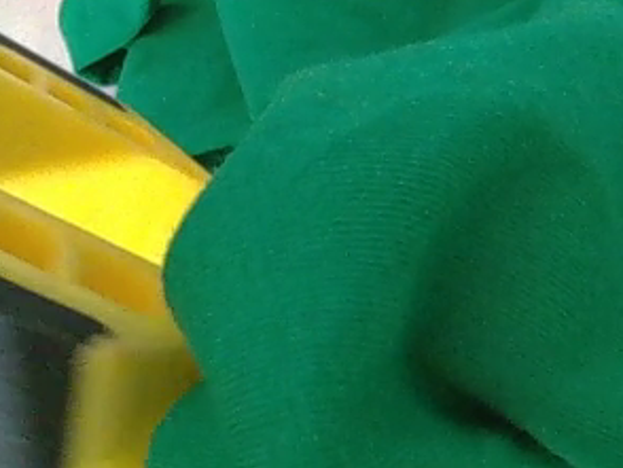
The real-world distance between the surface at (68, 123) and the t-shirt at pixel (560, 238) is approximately 8.7 centimeters.
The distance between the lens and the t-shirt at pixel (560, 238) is 8.3 centimeters.
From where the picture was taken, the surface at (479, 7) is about 21.7 centimeters away.
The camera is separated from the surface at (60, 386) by 7.7 centimeters.
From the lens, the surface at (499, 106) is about 7.8 centimeters away.
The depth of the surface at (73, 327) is 7.8 centimeters.
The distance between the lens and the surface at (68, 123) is 13.8 centimeters.
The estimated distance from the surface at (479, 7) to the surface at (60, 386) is 17.2 centimeters.
